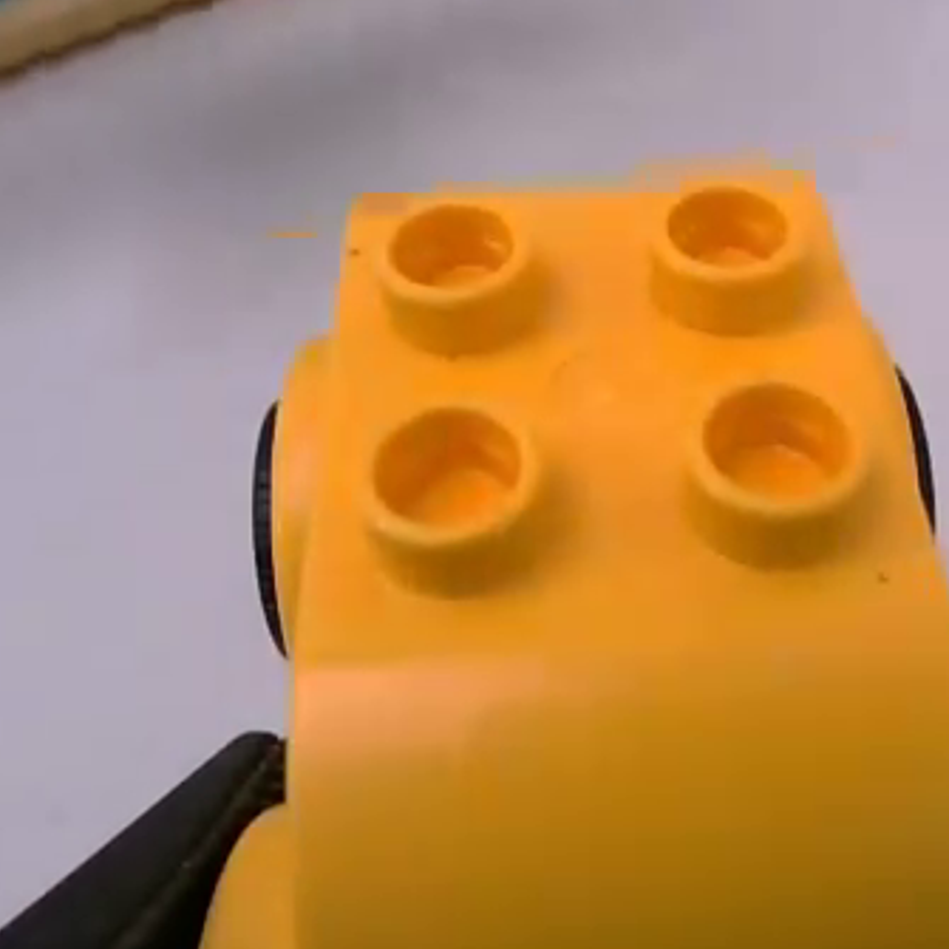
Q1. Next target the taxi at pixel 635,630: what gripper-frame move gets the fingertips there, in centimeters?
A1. left 0, up 3, back 2

